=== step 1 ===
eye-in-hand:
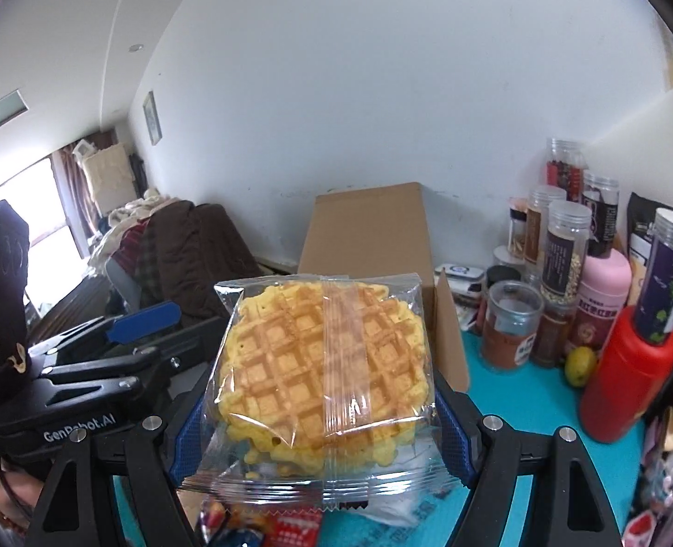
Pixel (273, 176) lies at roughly 88cm from the camera.
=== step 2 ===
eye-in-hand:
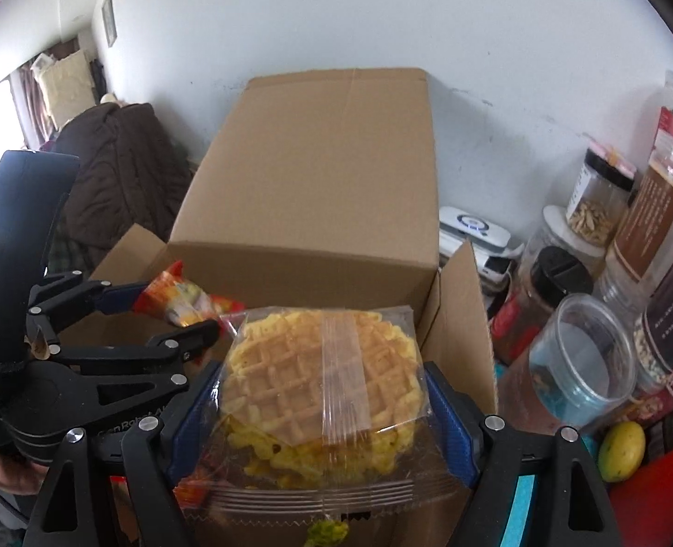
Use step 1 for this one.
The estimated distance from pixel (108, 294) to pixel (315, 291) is 134cm.
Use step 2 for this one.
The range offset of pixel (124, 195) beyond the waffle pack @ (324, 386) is 44cm.
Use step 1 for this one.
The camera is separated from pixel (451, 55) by 37cm.
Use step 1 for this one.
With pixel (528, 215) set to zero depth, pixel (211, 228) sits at 54cm.
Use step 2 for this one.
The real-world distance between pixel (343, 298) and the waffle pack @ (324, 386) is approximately 15cm.
